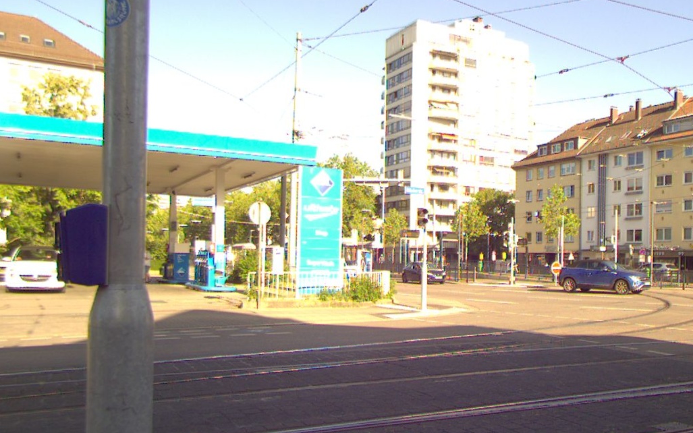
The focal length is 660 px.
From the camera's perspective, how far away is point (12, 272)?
21.7m

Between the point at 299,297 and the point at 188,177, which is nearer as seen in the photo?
the point at 299,297

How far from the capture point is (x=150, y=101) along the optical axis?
1736mm

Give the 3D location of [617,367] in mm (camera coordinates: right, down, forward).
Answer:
(3371, 1801, 7917)

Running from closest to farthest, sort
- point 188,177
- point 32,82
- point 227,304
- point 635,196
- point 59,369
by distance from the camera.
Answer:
point 59,369, point 227,304, point 188,177, point 32,82, point 635,196

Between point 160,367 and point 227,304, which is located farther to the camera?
point 227,304

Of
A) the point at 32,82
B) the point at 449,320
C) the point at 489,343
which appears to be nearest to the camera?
the point at 489,343

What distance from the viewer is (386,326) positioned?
12.9 meters

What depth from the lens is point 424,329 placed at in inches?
482

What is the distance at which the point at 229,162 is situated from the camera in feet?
87.8

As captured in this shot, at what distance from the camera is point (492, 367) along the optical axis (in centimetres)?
783

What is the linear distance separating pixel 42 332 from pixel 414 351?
7.48 meters

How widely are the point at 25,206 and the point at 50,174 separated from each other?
543 inches

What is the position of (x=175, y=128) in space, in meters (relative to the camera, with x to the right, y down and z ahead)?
(-5.54, -2.73, 22.56)

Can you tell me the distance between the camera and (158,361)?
8407 millimetres

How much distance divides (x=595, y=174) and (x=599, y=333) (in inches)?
2765

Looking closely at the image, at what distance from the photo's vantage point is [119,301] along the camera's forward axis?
59.6 ft

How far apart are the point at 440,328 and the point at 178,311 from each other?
6.62 m

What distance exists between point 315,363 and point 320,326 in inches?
219

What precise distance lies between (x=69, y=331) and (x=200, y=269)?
14173mm

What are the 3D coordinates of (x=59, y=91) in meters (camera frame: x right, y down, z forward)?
(-24.39, -10.19, 60.32)

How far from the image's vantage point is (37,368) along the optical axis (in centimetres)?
790

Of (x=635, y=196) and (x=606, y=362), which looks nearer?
(x=606, y=362)
